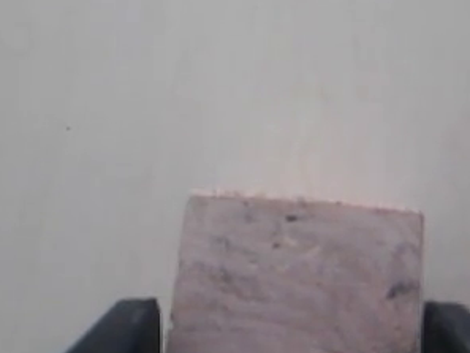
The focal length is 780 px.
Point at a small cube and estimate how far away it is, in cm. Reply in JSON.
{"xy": [295, 341], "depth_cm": 12.5}
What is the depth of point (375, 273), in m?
0.126
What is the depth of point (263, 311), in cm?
12.6
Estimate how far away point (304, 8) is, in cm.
37.4
